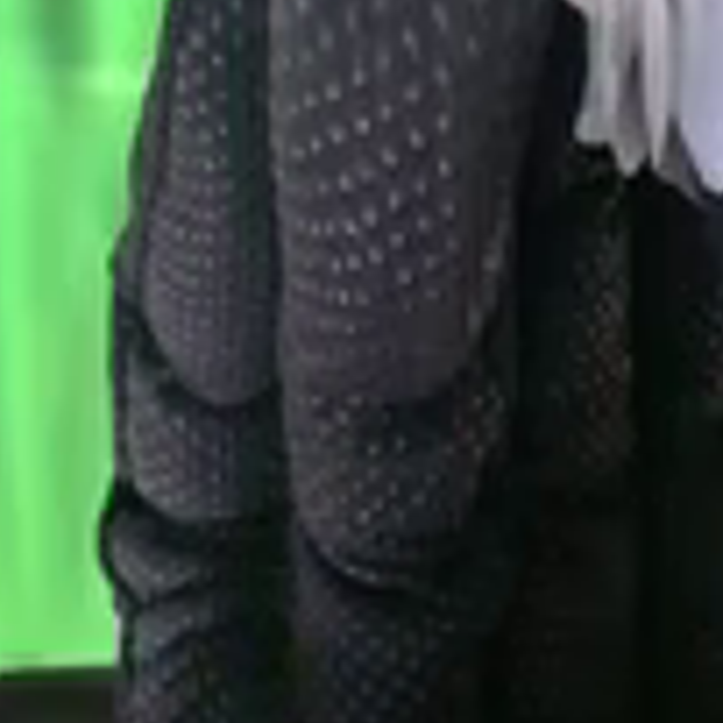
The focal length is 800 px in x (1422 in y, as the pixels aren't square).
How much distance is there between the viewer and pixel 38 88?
1.20 metres

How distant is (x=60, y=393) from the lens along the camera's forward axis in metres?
1.30

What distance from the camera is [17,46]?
1.18 meters

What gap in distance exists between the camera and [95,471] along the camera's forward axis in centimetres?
132.8

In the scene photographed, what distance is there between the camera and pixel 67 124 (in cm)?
120.9

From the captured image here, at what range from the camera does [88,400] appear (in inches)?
51.38

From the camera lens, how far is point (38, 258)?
126.1cm
